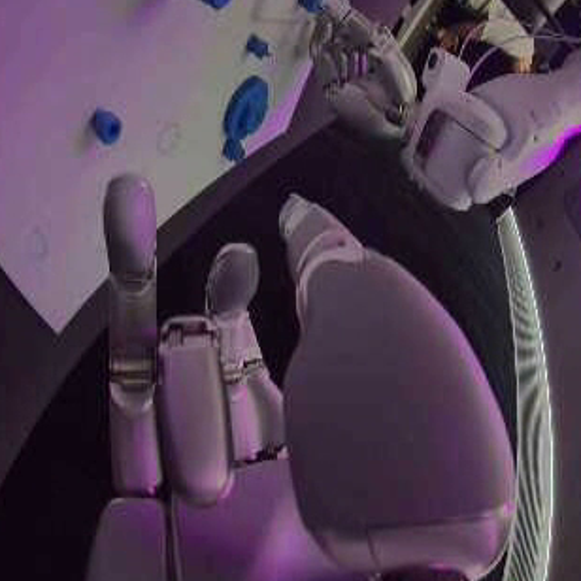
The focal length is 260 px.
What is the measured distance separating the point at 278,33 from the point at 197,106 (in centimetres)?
10.4

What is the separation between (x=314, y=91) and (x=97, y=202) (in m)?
0.389

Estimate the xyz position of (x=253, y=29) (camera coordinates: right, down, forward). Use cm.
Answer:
(-3.3, -18.0, 17.5)

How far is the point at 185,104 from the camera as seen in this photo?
0.563 feet

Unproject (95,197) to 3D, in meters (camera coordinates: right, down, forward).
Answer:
(-0.132, -0.052, 0.140)

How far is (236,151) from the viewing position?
26.8 cm

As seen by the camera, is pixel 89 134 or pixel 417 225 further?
pixel 417 225

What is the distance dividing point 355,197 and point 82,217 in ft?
4.123

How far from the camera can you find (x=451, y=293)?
126.1 cm

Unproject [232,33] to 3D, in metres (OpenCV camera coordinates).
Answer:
(-0.046, -0.162, 0.160)

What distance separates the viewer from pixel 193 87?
16.7 centimetres

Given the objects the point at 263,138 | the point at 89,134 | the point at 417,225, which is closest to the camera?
the point at 89,134

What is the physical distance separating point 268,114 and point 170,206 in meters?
0.166

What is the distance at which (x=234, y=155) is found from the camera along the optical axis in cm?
27.0

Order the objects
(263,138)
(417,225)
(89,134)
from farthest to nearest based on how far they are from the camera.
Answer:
(417,225), (263,138), (89,134)

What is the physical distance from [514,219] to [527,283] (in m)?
0.868

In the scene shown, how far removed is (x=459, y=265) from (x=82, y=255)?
176.8 cm

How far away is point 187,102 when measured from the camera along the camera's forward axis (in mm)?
172

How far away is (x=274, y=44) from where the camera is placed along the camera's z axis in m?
0.213

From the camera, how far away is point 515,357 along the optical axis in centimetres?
120.3

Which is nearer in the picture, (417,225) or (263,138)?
(263,138)

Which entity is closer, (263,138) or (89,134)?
(89,134)

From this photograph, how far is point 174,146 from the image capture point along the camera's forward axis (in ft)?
0.630
